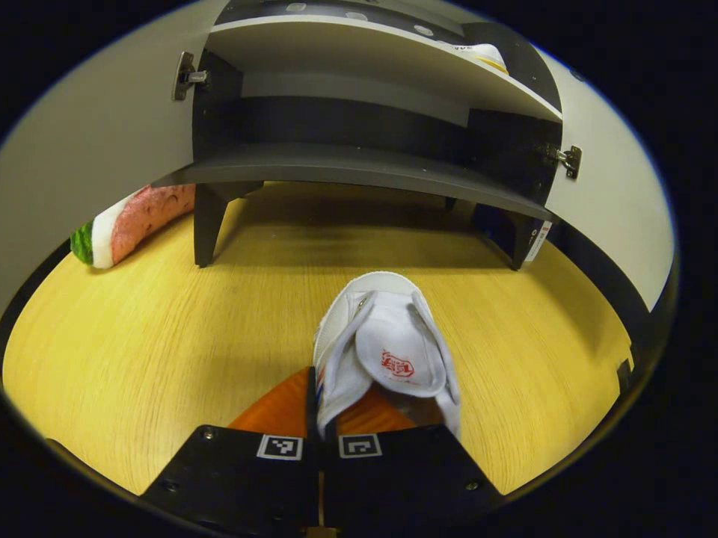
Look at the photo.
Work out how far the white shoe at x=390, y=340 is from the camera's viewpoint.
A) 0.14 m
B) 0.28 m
A)
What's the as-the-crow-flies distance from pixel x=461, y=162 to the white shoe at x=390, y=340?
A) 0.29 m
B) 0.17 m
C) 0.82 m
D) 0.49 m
D)
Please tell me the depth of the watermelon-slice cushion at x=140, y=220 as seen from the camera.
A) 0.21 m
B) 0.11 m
A)
